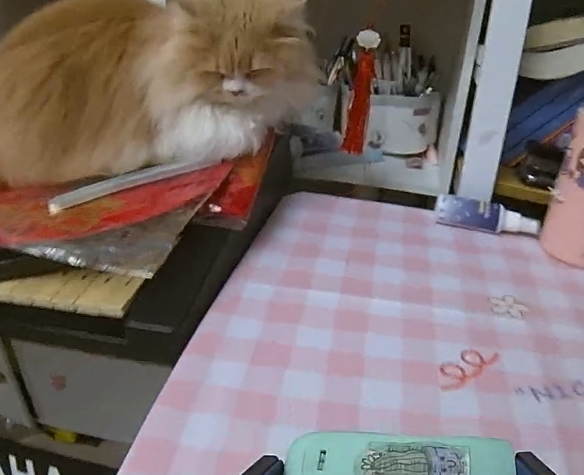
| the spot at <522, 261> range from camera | 522 millimetres |
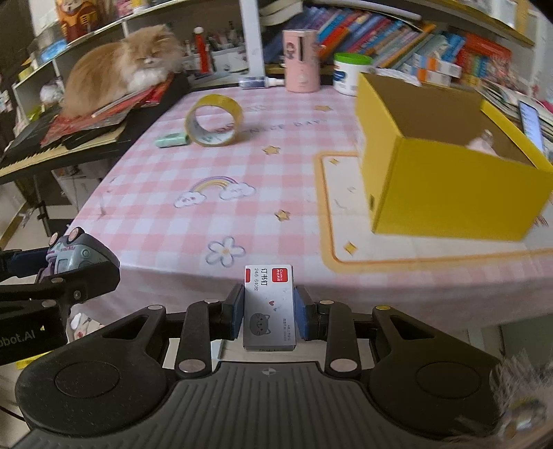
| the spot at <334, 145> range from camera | 393 millimetres |
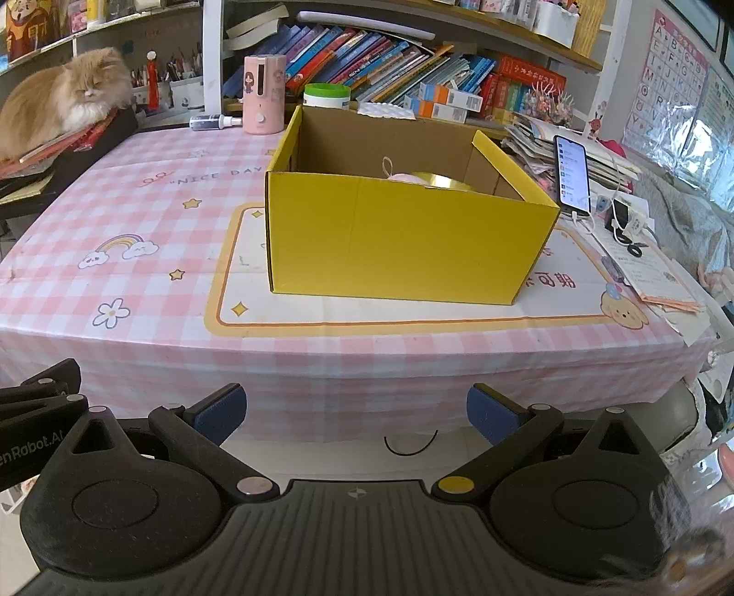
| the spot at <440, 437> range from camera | 999 millimetres |
